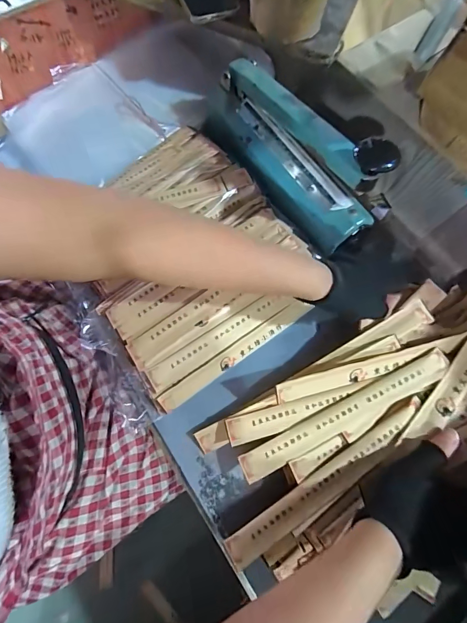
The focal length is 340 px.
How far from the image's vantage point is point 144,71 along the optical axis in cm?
56.5

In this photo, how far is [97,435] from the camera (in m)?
0.428

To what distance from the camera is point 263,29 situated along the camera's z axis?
429 mm

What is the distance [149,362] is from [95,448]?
0.413 ft

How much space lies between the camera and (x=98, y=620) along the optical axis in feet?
2.579

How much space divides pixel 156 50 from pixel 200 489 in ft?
2.257

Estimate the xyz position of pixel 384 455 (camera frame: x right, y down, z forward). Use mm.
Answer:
(157, 150, 397)

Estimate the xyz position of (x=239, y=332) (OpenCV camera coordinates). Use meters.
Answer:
(0.003, 0.022, 0.440)

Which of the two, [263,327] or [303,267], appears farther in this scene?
[263,327]

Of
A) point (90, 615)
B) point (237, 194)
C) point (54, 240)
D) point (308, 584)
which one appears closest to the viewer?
point (54, 240)

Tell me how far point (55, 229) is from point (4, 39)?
454 millimetres

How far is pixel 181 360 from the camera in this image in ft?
1.379

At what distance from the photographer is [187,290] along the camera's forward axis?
0.433 meters

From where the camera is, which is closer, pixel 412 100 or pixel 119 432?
pixel 119 432

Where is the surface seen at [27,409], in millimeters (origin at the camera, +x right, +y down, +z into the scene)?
(-174, 79, 280)

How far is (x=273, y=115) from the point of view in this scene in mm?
431

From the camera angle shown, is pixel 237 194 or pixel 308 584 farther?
pixel 237 194

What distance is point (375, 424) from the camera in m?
0.411

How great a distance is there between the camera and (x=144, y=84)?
1.752 feet

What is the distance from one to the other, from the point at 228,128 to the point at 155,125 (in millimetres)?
119

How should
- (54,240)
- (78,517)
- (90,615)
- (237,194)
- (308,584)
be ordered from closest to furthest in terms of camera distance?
(54,240), (308,584), (78,517), (237,194), (90,615)

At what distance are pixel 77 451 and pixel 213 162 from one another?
0.420 metres

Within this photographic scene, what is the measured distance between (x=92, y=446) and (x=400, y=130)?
0.559 metres
